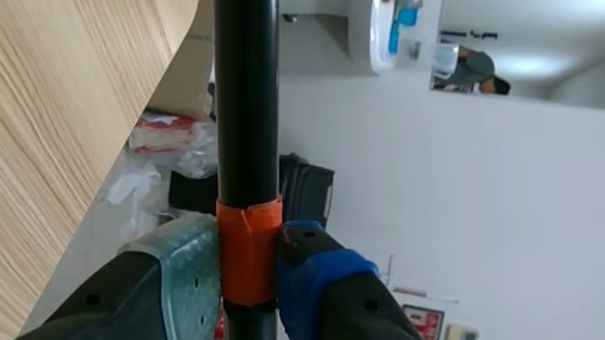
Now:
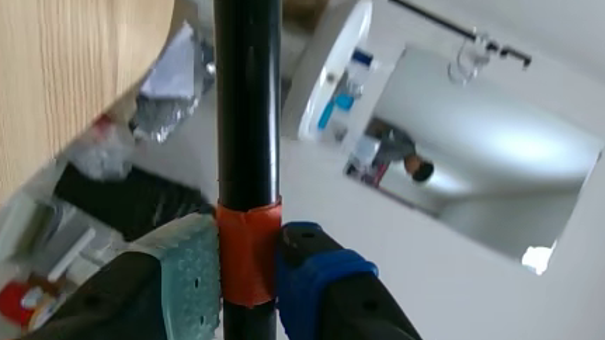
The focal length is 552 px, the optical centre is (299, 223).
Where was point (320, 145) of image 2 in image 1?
[398, 69]
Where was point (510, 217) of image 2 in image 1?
out of view
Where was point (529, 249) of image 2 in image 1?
out of view
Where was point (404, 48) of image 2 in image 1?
out of view
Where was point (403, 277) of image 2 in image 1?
[527, 172]
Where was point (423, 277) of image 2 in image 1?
[549, 165]
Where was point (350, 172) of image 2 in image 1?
[436, 85]
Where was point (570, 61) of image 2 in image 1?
out of view
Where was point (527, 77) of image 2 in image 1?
out of view
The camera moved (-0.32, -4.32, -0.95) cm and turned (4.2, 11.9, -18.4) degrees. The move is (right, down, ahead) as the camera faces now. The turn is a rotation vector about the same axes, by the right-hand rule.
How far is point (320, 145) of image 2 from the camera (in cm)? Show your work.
Match in image 1: (398, 69)
Lens distortion: small
With the camera's turn undone = (398, 69) rotated by (-4.2, -11.9, 18.4) degrees = (319, 134)
Disparity in y = 134 - 145 = -11 px
Pixels from centre = 134 - 223 = -89 px
Depth = (focal length × move down - pixels from centre × move ahead) / disparity = (552 × (-4.32) - (-89) × (-0.95)) / (-11) = (-2384.64 - 84.55) / (-11) = -2469.19 / (-11) = 224.5 cm
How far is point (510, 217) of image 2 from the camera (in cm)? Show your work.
Match in image 1: out of view, so can't triangulate
Estimated depth ≈ 223.5 cm
